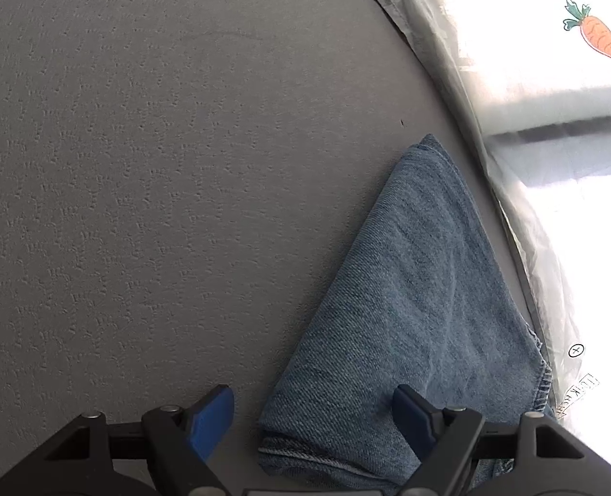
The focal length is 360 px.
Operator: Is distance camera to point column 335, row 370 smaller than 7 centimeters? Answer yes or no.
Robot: No
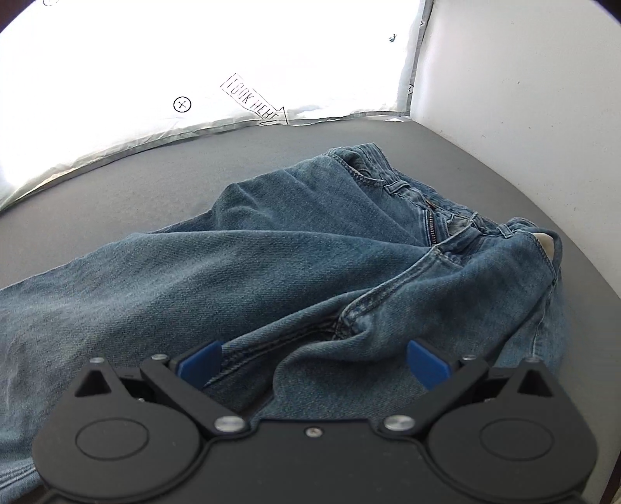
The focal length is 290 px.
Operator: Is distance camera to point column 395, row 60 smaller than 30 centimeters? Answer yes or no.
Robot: No
